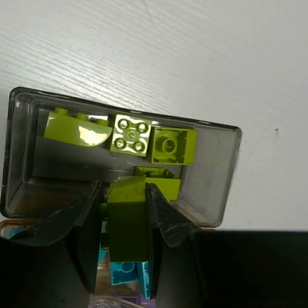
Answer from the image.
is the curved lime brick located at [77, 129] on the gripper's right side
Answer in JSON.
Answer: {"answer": false}
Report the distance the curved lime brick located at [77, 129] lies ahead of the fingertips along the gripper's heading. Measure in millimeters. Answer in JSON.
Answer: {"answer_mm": 54}
